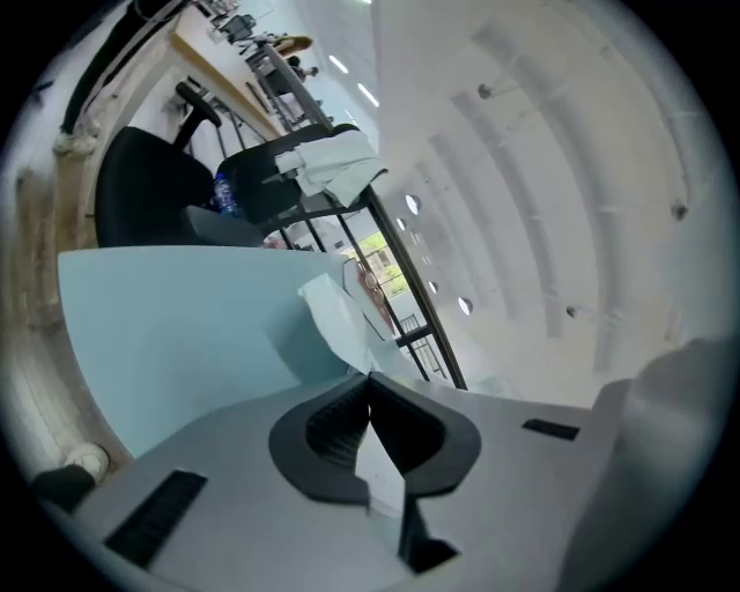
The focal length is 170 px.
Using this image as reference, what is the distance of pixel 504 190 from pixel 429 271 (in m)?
4.592

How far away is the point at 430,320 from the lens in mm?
1013

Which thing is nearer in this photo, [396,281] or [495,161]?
[495,161]

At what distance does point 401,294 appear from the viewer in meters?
7.216

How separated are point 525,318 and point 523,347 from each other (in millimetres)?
824

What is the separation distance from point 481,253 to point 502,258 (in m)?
0.842

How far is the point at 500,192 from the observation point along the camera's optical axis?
2.873 meters

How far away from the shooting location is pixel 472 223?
4412 millimetres

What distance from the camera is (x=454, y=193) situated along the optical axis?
434.6 cm

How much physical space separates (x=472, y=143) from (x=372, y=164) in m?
3.942

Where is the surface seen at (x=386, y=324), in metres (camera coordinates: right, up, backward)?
(0.062, -0.114, -0.594)

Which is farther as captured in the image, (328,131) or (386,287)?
(386,287)

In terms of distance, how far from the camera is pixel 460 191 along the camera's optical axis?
4.068 meters

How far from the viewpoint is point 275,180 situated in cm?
57.8

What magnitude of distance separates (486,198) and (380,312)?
452.3cm

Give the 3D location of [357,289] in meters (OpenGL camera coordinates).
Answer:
(-0.032, 0.006, -0.499)

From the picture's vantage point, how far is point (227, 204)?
0.534m

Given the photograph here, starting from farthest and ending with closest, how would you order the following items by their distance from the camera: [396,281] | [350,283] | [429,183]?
1. [396,281]
2. [429,183]
3. [350,283]

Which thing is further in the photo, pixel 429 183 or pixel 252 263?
pixel 429 183

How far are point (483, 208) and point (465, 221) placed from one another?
1028 millimetres

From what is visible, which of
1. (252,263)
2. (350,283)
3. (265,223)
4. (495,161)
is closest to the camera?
(252,263)

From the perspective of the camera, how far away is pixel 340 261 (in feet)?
1.922

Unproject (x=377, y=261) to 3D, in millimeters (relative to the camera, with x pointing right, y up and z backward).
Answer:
(354, 1209, -6987)
